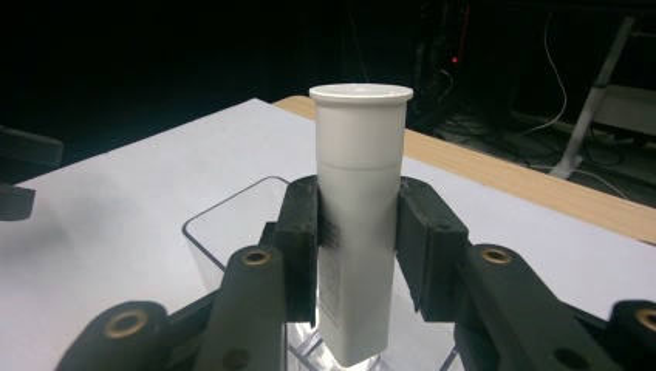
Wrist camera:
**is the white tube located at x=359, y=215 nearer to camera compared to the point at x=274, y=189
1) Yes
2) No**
1)

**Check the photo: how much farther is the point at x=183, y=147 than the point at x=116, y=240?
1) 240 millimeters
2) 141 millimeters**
2)

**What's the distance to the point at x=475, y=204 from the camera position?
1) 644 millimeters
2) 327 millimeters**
2)

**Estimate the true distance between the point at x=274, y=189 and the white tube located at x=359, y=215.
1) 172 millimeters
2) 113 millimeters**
2)

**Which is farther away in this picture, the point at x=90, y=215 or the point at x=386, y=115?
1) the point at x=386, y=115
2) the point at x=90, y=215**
2)

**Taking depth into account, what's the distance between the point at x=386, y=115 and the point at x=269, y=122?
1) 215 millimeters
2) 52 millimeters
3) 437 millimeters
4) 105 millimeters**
3)

